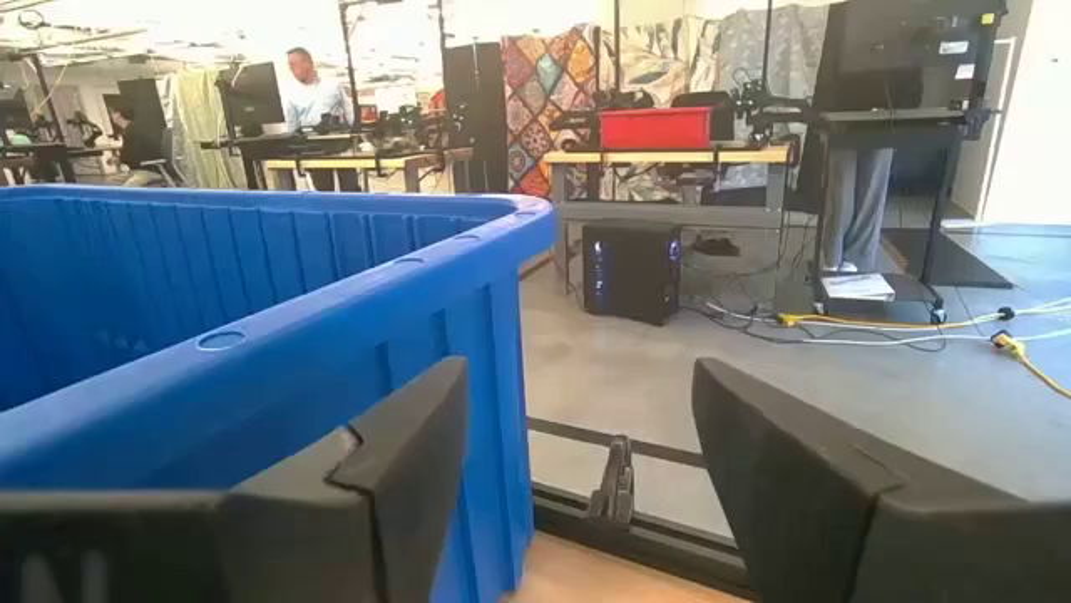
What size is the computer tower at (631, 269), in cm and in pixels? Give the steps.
Real size ≈ 51.2 cm
Opposite edges: (631, 221), (631, 317)
Size in pixels = 317 - 221 = 96 px
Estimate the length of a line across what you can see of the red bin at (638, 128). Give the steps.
Real size ≈ 56.5 cm
Opposite edges: (601, 128), (710, 128)
Size in pixels = 710 - 601 = 109 px
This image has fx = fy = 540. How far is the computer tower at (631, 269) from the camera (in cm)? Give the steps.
Distance = focal length × real size / size in pixels = 540 × 51.2 / 96 = 288.0 cm
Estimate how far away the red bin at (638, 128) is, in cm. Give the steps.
Distance = focal length × real size / size in pixels = 540 × 56.5 / 109 = 279.9 cm
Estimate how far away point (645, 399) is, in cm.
214.6
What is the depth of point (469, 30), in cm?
467.0
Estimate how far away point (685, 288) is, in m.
3.069
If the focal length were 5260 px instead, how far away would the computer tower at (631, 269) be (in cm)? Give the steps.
Distance = focal length × real size / size in pixels = 5260 × 51.2 / 96 = 2805.3 cm
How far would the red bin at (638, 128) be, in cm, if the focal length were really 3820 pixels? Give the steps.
Distance = focal length × real size / size in pixels = 3820 × 56.5 / 109 = 1980.1 cm
